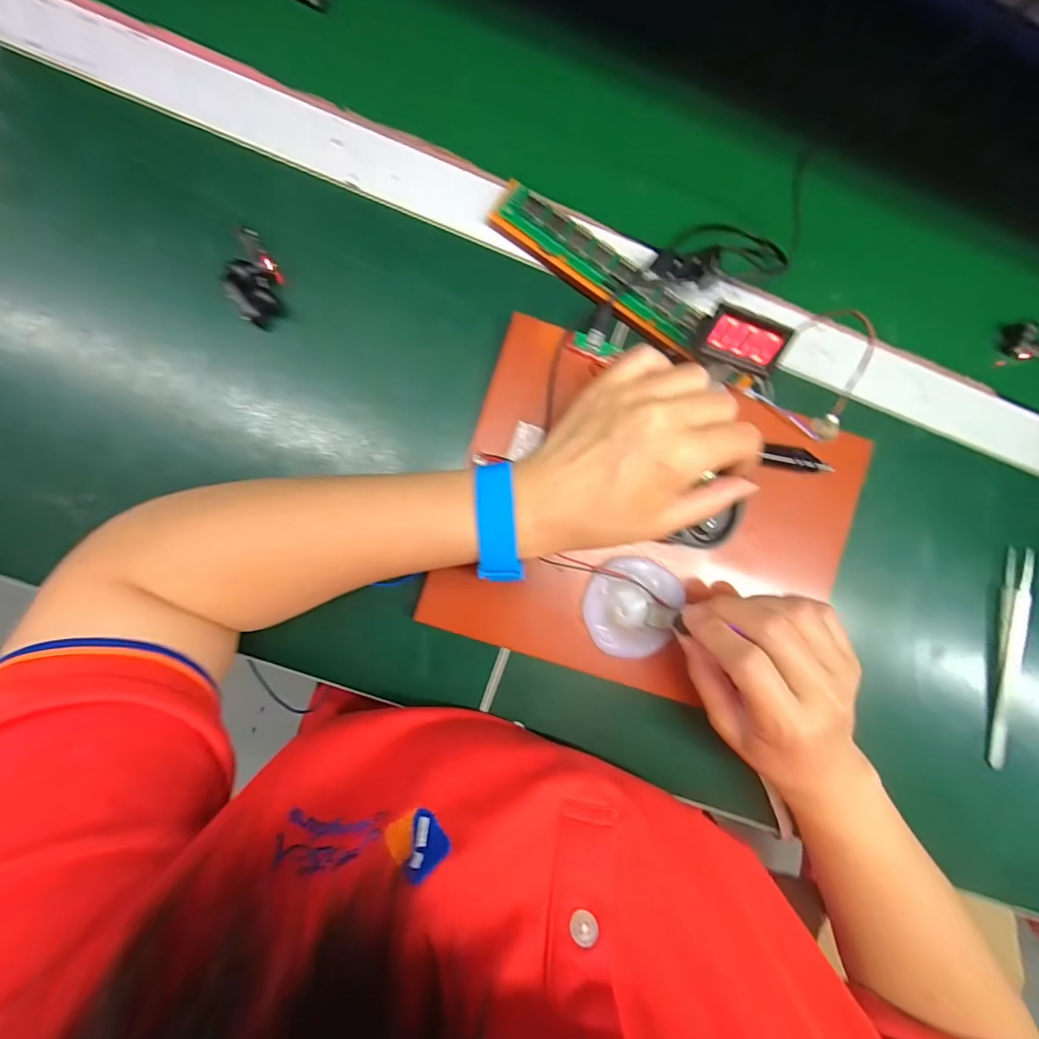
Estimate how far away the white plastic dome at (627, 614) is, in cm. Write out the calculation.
Edge pixels: (633, 556), (633, 659)
True span ≈ 6.4 cm
Apparent span = 659 − 556 = 103 px
Focal length ≈ 480 px
Distance = focal length × true span ÷ apparent span = 480 × 6.4 ÷ 103 = 29.8 cm
